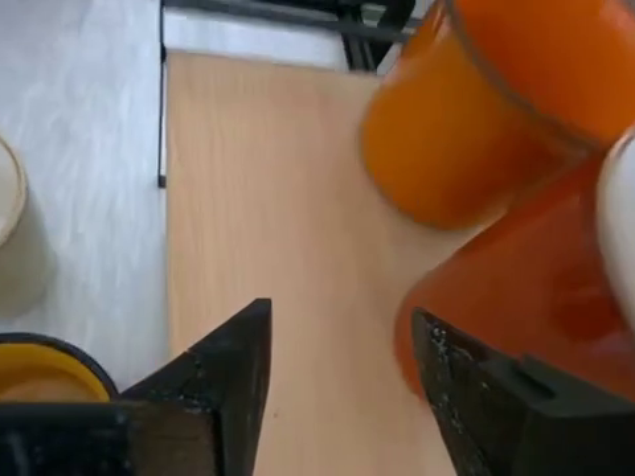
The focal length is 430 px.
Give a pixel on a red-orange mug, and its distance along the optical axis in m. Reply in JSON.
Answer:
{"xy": [504, 304], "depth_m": 0.137}

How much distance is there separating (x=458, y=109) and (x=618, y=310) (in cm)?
9.6

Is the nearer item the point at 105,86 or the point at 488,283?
the point at 488,283

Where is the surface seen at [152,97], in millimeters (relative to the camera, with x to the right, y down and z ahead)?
(-148, -126, 376)

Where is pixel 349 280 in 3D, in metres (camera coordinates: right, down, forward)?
(0.015, 0.021, 0.205)

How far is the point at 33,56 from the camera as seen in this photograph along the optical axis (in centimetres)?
35.3

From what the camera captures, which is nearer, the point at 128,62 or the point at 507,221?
the point at 507,221

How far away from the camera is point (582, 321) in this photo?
111mm

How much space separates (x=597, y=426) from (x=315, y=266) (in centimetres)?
15.7

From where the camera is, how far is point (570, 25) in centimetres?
20.2

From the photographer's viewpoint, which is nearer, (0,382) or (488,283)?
(488,283)

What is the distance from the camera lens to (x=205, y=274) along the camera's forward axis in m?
0.183

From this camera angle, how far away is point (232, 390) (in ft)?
0.222

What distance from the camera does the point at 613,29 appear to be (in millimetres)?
198

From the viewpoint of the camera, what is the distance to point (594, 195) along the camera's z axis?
0.362 ft

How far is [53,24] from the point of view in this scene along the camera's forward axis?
1.214ft

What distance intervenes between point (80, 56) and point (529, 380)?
0.428m

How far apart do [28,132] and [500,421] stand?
1.259 ft
